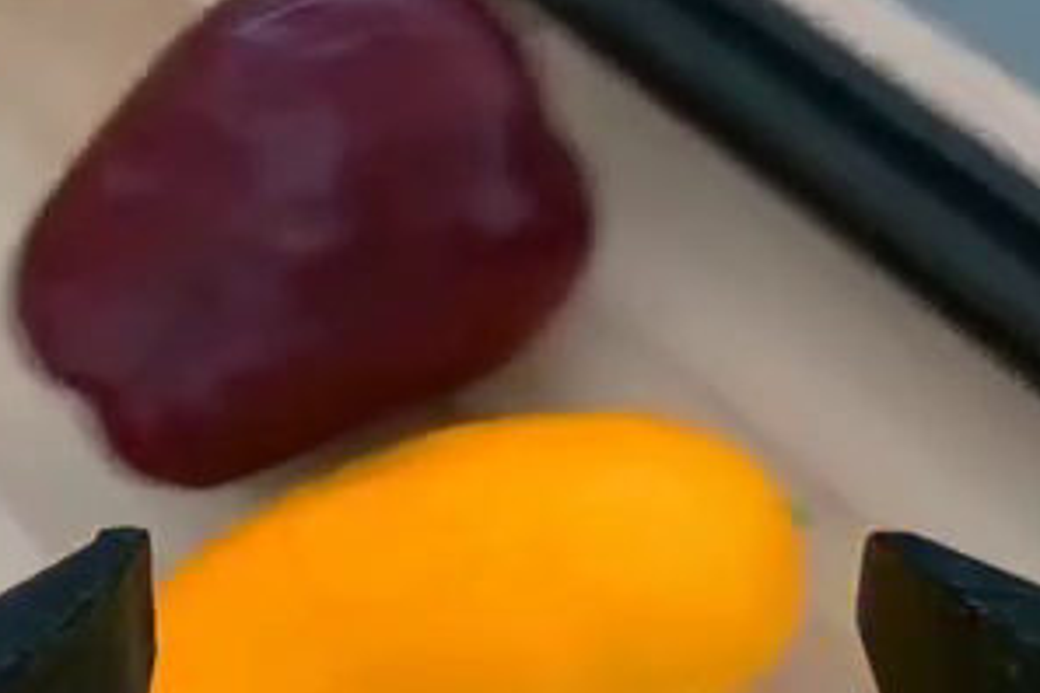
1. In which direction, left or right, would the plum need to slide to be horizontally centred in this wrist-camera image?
Right
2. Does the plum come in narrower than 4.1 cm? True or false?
False
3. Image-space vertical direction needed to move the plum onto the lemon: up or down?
Down
